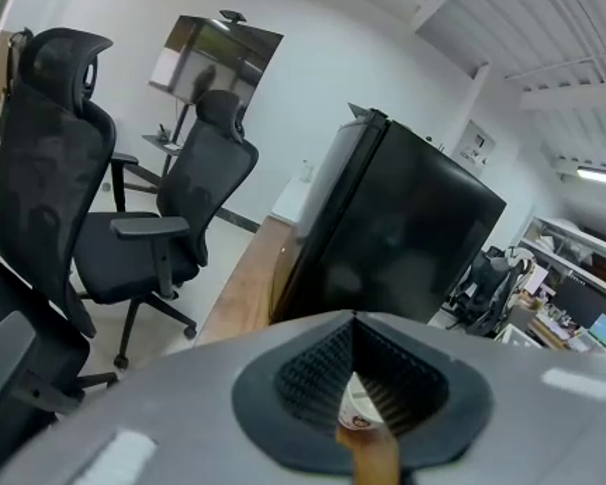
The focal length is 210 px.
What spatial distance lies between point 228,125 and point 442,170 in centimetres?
78.3

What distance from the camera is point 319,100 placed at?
5.569ft

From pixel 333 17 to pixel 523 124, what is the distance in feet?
8.33

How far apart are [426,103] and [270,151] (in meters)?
1.66

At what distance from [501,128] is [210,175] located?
280.4 cm

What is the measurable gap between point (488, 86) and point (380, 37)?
129.9 centimetres

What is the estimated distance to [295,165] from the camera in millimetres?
1948

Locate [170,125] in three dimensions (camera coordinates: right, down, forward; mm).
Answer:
(-1344, -1073, 1805)

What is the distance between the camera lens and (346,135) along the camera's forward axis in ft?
1.26

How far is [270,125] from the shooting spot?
1820mm

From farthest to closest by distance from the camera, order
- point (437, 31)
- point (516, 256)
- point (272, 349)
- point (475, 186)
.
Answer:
point (437, 31) → point (516, 256) → point (475, 186) → point (272, 349)

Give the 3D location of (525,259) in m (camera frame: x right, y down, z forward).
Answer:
(1.513, 0.182, 0.993)

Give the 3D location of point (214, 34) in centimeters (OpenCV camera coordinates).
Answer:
(-80.0, -156.9, 119.8)

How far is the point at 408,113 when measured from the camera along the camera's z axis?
167.1cm

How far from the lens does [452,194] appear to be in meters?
0.32

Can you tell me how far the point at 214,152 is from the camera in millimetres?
865

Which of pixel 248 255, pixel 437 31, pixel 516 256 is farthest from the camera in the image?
pixel 437 31

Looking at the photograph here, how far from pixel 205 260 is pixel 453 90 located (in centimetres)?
265.8

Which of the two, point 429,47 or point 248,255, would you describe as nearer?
point 248,255

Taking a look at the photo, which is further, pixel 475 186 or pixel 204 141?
pixel 204 141

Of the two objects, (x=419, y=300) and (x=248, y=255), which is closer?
(x=419, y=300)

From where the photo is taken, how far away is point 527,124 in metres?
1.42

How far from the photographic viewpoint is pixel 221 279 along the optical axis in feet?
5.07
